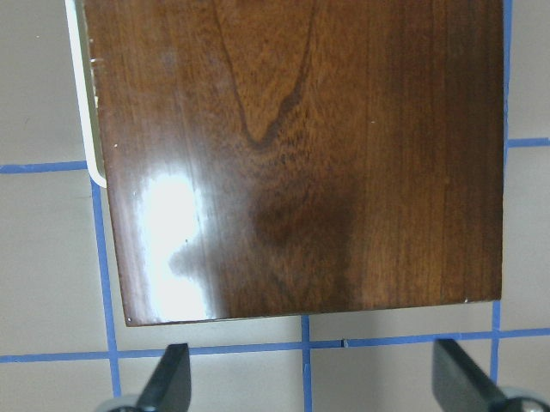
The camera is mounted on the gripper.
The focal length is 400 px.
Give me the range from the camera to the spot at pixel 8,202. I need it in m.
Roughly 0.470 m.

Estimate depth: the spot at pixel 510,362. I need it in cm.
51.7 cm, roughly.

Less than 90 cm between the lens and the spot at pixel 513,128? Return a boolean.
true

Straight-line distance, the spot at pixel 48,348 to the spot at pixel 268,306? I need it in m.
Straight line: 0.377 m.

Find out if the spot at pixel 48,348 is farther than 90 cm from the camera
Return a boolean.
false

